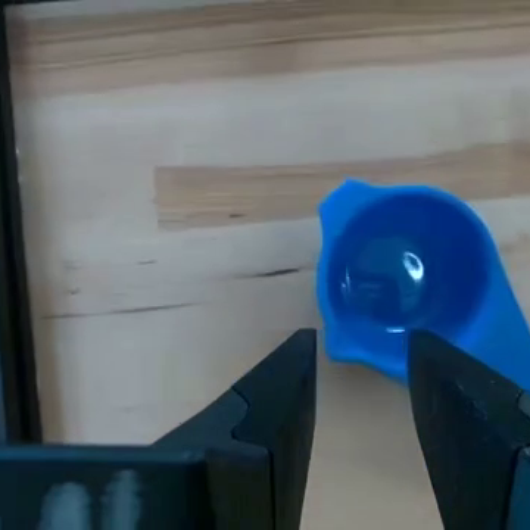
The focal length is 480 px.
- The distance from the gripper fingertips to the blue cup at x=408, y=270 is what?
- From the fingertips, the distance to the blue cup at x=408, y=270 comes to 7.0 cm.
